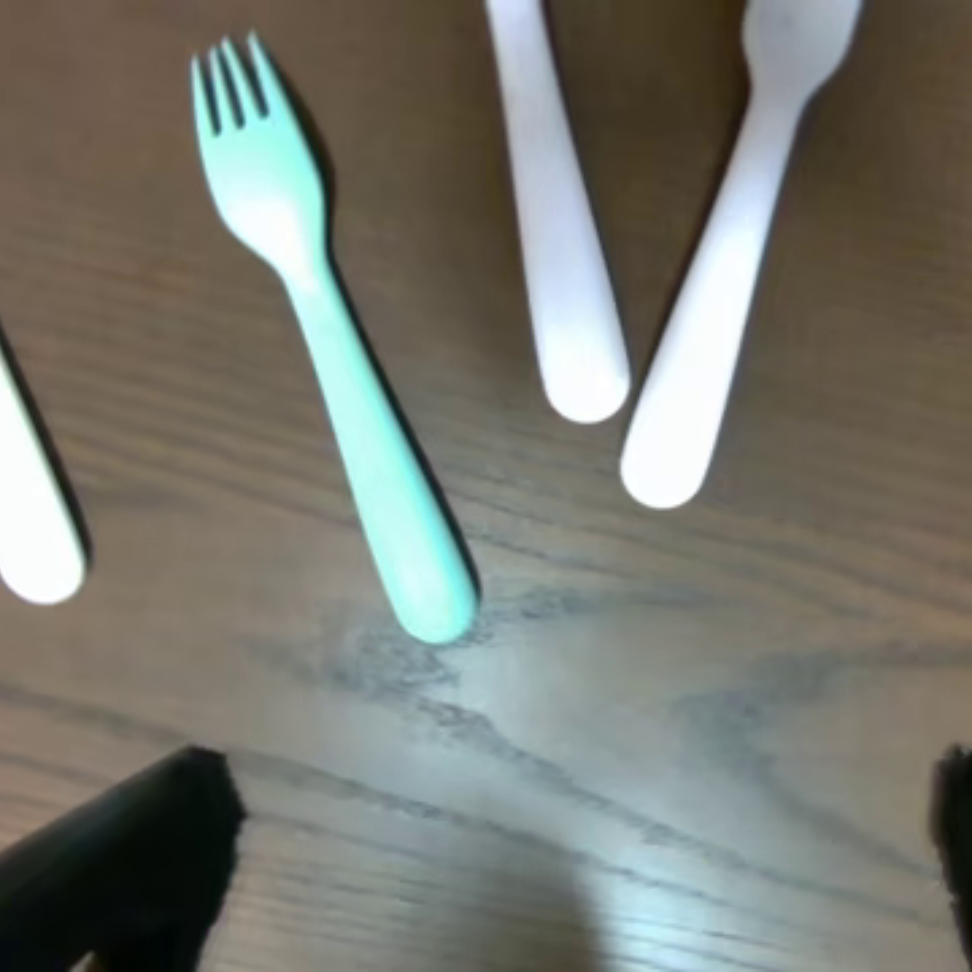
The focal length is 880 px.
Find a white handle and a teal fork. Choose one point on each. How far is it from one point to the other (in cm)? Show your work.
White handle: at (576, 319), depth ~ 21.7 cm
Teal fork: at (257, 160), depth ~ 20.9 cm
Offset in the image plane ~ 8.5 cm
Depth offset = 21.7 - 20.9 = 0.8 cm
Total distance = sqrt(offset in the image plane**2 + depth offset**2) = sqrt(8.5**2 + 0.8**2) = 8.5 cm
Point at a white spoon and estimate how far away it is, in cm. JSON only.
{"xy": [654, 449], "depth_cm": 22.5}
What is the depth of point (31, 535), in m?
0.23
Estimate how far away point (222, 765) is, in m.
0.24
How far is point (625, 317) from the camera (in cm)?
22.5
